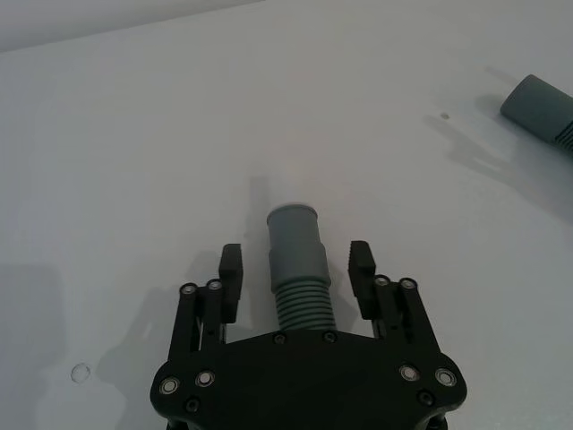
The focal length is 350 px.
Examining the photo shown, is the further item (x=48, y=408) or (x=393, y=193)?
(x=393, y=193)

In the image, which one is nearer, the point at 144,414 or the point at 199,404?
the point at 199,404

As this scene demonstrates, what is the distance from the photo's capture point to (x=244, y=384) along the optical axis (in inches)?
3.78

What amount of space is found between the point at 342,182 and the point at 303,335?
0.365 ft

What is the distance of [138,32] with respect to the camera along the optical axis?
0.257m

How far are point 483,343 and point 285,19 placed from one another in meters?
0.254

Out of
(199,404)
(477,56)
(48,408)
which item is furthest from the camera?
(477,56)

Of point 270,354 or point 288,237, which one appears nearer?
point 270,354

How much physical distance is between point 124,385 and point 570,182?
0.959 ft

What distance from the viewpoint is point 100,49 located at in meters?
0.247

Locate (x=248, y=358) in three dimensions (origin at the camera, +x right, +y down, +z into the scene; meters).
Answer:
(-0.011, 0.042, 0.104)

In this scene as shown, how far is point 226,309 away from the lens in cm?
14.2

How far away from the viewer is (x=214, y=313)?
132mm

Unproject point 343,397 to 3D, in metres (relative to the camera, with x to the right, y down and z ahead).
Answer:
(0.015, 0.048, 0.093)

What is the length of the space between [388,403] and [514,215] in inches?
6.70

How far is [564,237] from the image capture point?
21.0cm

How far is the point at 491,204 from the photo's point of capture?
21.1 centimetres

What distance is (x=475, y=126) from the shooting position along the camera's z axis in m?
0.243

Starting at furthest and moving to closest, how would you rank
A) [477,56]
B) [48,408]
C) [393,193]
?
[477,56] > [393,193] > [48,408]

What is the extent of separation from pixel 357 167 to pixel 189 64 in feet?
0.447

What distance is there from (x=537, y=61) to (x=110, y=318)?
1.226 ft

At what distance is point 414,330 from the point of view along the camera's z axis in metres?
0.122

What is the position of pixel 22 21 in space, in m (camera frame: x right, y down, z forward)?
(-0.188, -0.139, 0.250)
